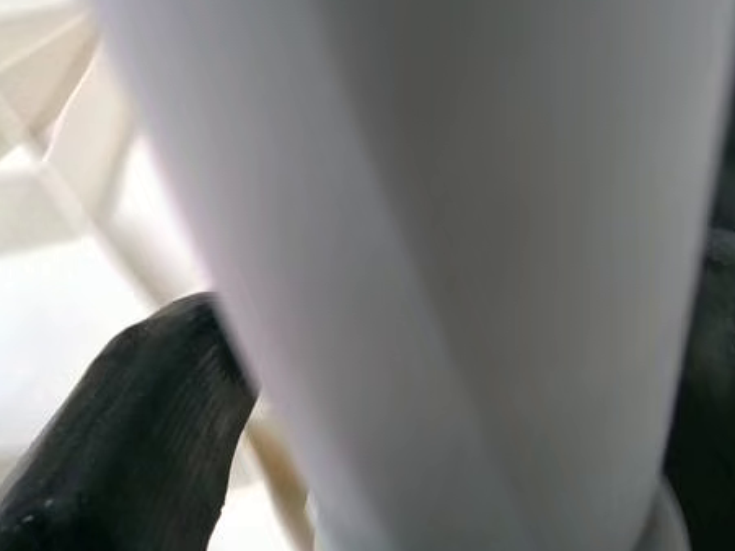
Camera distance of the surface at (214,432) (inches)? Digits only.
2.9
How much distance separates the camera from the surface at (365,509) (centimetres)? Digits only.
6.5
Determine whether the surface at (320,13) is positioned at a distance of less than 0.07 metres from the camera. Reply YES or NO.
YES
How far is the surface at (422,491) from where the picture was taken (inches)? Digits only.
2.3
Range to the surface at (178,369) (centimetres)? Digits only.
7.1
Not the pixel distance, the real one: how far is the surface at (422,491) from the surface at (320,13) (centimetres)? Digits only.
4.1
